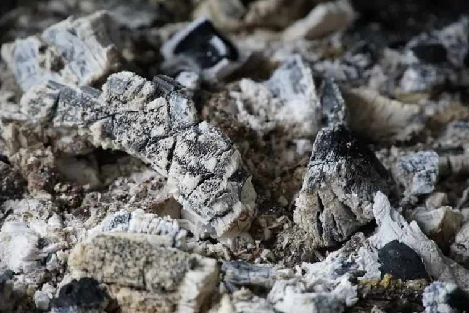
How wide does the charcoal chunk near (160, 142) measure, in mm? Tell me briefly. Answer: 26mm
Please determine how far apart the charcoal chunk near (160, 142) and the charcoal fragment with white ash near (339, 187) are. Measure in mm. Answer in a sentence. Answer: They're about 62mm apart.
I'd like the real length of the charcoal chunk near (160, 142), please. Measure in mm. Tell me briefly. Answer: About 80mm, I think.
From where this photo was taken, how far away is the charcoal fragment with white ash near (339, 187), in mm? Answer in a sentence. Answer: The depth is 265mm.
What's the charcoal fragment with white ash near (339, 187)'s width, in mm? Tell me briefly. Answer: Around 29mm across.
